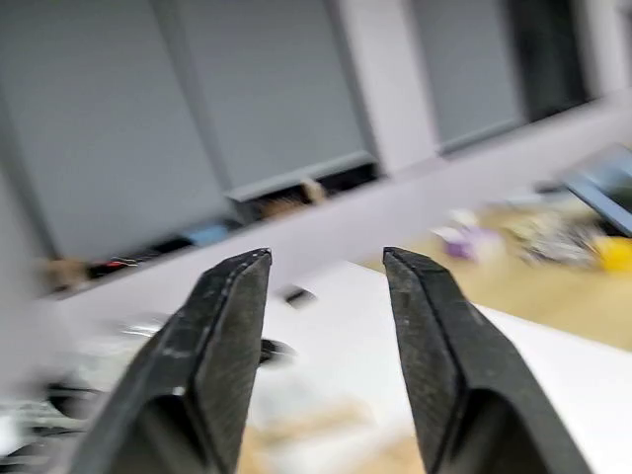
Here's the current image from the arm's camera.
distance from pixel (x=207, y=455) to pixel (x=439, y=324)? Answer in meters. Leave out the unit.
0.055
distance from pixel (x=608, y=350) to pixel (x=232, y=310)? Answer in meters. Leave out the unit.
0.530
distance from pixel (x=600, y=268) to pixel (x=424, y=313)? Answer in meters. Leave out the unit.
0.756
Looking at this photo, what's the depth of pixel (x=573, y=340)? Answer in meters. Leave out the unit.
0.431
